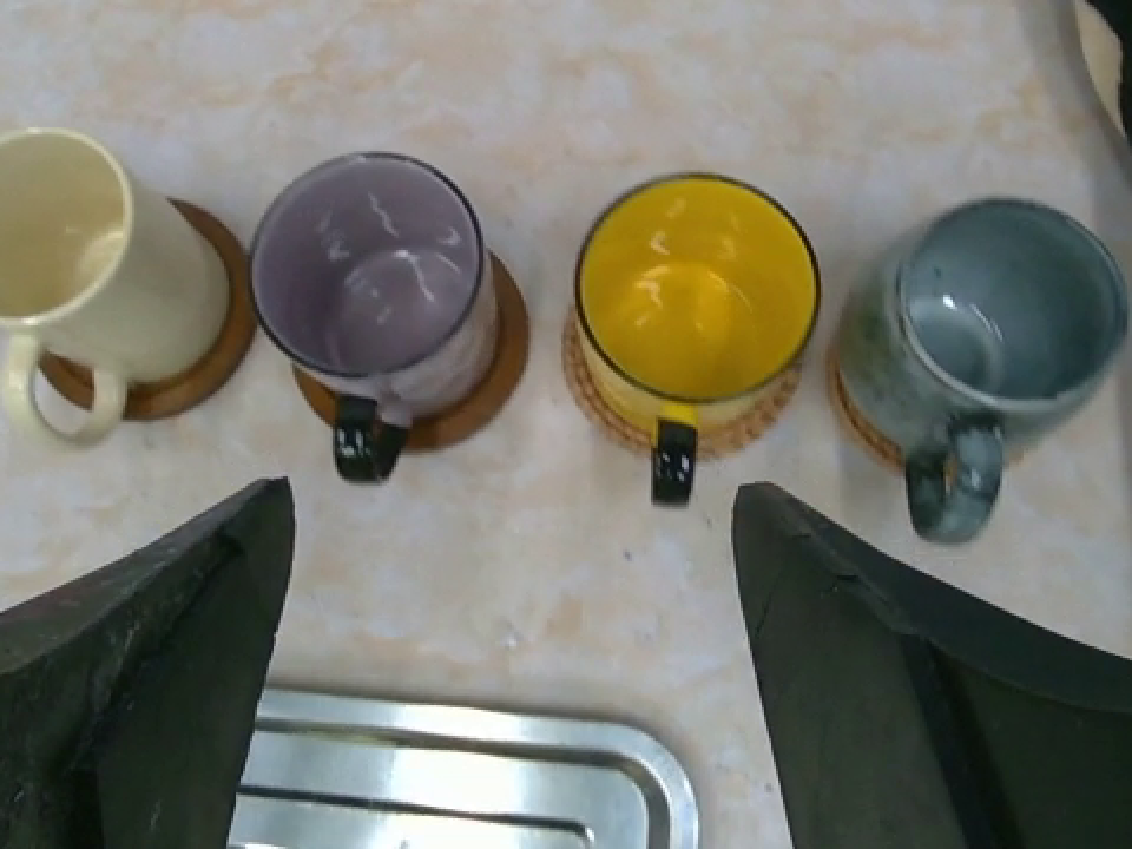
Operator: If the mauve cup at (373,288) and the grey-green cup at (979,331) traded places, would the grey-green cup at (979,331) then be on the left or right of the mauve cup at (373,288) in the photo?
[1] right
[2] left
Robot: [2] left
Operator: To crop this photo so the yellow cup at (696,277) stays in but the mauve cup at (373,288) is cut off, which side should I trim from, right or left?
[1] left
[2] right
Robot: [1] left
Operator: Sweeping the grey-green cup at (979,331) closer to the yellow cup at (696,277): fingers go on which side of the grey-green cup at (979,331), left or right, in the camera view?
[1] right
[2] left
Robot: [1] right
